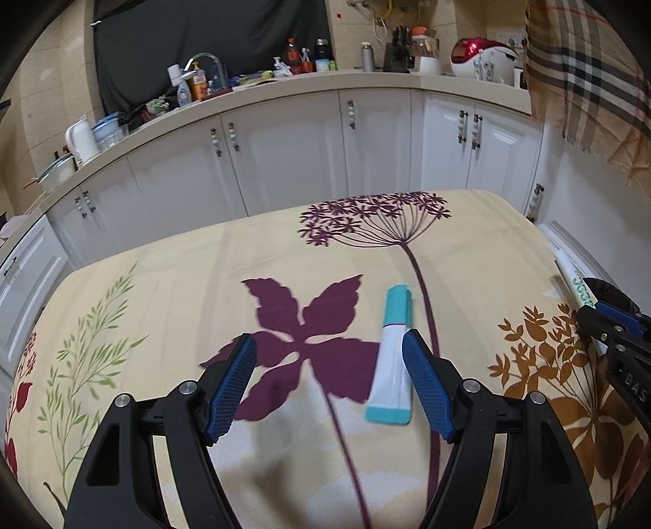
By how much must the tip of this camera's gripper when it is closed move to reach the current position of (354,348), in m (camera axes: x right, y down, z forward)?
(0.016, 0.012, 0.020)

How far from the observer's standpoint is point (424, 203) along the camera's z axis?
0.261 metres

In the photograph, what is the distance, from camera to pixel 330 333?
0.160 meters

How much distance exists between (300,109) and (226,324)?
33.67 inches

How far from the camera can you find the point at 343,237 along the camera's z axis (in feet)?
0.755

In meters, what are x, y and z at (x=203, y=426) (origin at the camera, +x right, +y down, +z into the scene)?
(-0.039, 0.047, 0.059)

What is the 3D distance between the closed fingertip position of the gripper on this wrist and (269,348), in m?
0.048

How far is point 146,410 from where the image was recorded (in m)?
0.061

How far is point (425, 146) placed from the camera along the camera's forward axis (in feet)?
2.980

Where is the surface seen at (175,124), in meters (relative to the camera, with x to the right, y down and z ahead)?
(-0.555, -0.537, 0.656)

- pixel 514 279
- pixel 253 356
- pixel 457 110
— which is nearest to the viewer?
pixel 253 356

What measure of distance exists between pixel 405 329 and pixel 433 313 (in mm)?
33

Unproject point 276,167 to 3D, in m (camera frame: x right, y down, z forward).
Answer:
(-0.202, -0.410, 0.892)

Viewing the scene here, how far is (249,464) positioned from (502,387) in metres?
0.152

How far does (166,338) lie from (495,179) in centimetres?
82.0

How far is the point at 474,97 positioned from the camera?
50.8cm

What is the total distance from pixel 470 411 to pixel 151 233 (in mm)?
1233

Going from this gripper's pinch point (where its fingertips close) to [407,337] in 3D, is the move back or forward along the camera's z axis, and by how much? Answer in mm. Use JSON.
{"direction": "back", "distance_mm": 18}

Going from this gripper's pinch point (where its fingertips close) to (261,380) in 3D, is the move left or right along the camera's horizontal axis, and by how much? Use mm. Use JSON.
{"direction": "left", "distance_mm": 41}

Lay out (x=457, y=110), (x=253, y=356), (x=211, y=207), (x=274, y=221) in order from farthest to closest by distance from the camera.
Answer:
(x=211, y=207), (x=457, y=110), (x=274, y=221), (x=253, y=356)

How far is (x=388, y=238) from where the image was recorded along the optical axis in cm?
22.3

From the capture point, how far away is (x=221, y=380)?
79mm

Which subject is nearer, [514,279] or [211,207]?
[514,279]

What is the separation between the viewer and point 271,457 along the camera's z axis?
103 mm

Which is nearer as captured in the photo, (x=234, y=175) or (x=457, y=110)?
(x=457, y=110)

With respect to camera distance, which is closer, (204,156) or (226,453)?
(226,453)

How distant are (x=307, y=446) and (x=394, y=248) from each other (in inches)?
6.60
